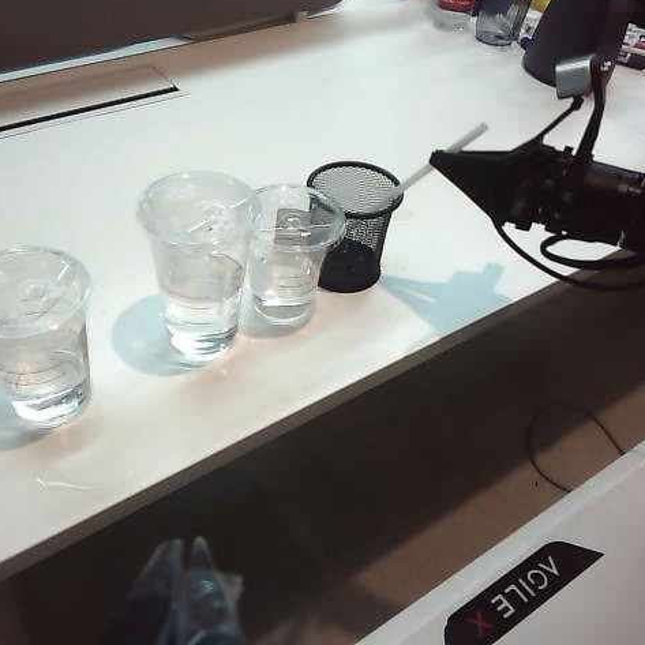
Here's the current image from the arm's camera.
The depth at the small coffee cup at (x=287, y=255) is 51.7 cm.
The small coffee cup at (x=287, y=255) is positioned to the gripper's right.
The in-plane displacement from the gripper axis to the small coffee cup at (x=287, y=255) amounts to 3.9 cm right and 12.4 cm down.
